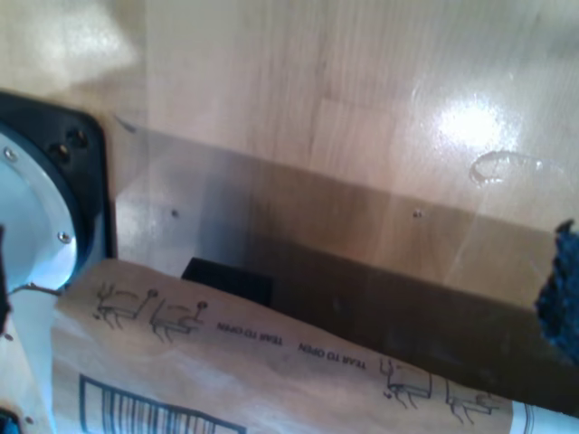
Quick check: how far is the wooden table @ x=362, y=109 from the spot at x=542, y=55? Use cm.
7.4 cm.
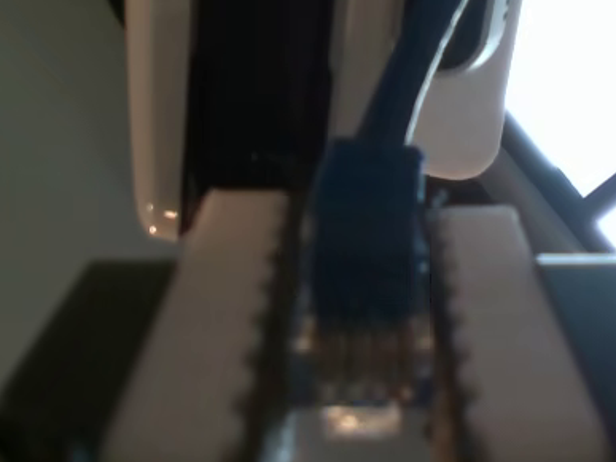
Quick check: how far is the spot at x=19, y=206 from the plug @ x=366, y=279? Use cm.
311.4 cm.
